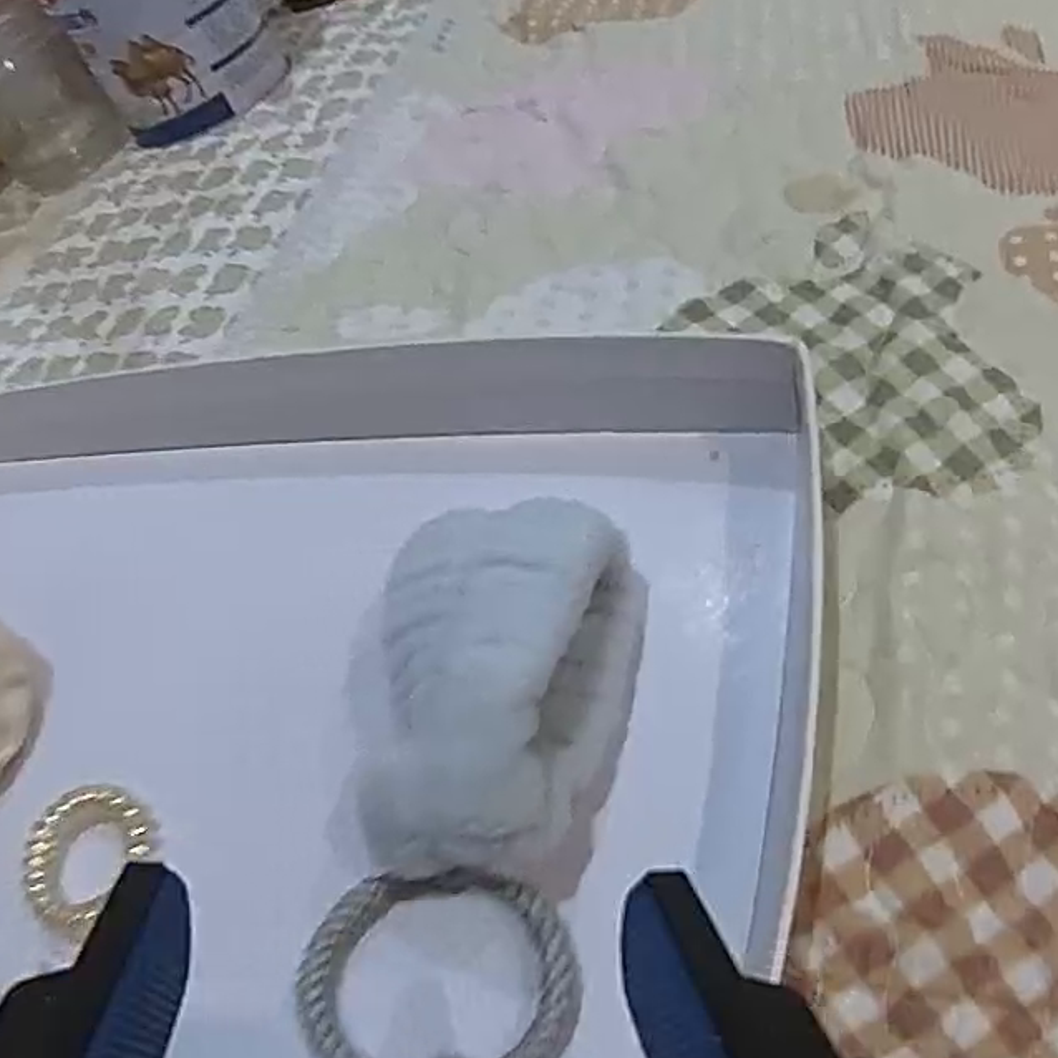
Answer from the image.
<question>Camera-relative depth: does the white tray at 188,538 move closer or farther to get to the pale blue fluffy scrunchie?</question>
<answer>closer</answer>
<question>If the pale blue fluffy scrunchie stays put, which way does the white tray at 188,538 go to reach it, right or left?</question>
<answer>right</answer>
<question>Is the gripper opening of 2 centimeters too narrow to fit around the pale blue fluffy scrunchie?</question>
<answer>Yes.</answer>
